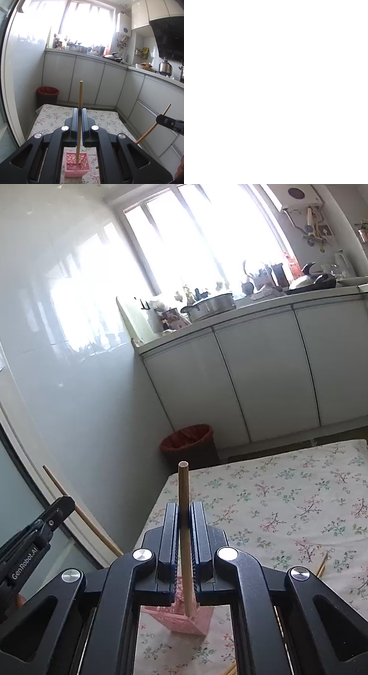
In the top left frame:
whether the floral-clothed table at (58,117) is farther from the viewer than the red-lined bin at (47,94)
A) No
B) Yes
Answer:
A
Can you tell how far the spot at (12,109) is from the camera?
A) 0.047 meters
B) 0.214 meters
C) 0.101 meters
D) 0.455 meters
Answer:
B
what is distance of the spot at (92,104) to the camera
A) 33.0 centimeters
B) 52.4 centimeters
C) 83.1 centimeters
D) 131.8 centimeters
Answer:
D
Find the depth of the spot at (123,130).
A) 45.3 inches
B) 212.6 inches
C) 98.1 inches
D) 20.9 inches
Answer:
D
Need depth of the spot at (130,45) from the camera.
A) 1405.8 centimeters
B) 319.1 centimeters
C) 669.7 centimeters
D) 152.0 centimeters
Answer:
D
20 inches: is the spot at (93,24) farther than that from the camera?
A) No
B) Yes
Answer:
B
